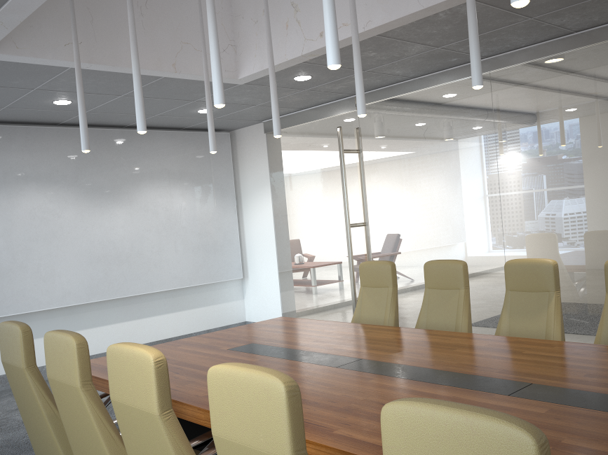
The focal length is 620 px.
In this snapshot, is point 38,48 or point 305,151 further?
point 305,151

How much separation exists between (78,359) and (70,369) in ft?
0.31

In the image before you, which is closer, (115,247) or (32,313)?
(32,313)

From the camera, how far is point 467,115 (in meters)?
7.29

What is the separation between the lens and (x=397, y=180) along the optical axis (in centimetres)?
810

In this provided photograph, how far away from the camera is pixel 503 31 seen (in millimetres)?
6014

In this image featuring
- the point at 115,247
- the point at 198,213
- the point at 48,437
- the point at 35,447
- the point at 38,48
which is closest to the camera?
the point at 48,437

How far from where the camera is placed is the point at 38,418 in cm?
377

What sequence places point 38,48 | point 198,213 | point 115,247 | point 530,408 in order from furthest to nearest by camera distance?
point 198,213, point 115,247, point 38,48, point 530,408

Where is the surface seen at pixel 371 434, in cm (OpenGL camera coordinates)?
(30, -93, -277)

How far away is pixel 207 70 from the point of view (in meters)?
6.22

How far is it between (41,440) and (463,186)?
531cm

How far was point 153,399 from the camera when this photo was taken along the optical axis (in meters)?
2.50

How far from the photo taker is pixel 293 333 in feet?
17.7

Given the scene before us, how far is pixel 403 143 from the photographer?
7992 mm

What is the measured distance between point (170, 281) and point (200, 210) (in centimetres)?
126

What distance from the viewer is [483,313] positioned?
7328mm

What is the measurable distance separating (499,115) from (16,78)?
509 cm

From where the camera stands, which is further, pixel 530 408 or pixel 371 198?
pixel 371 198

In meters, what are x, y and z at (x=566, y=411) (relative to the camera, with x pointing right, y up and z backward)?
(1.20, -0.84, -2.87)

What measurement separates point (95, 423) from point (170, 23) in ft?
14.7

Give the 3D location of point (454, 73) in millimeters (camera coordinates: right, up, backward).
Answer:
(1760, 1805, -7350)

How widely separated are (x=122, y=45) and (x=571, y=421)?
5.07 meters
